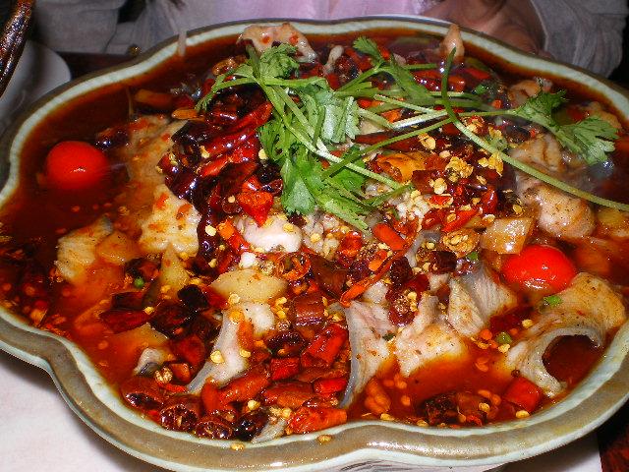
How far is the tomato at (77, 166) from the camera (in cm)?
37.0
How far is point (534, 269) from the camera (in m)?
0.307
